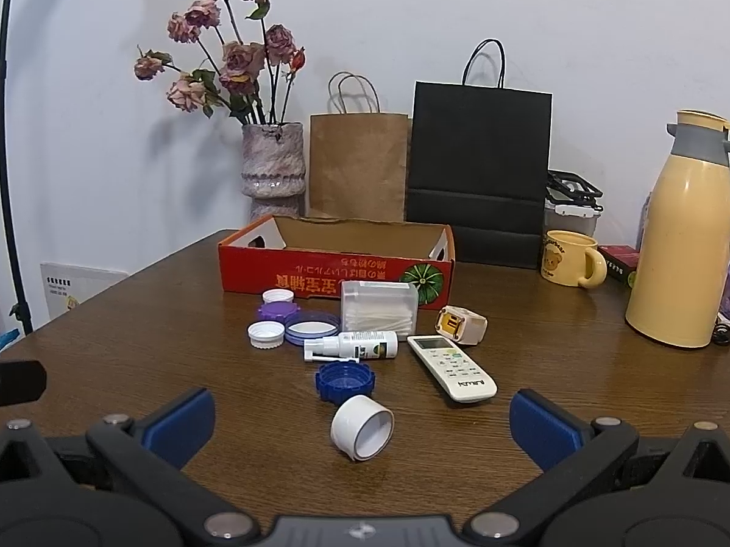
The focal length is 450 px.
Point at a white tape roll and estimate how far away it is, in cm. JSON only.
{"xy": [361, 426], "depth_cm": 31.4}
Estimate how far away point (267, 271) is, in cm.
62.7
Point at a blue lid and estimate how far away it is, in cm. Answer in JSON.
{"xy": [345, 382], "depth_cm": 42.1}
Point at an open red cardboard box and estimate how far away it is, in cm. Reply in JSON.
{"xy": [302, 275], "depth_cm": 62.1}
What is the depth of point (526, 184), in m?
0.771
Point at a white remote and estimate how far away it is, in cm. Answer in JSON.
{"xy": [451, 368], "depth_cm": 42.2}
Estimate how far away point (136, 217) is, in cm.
110.4
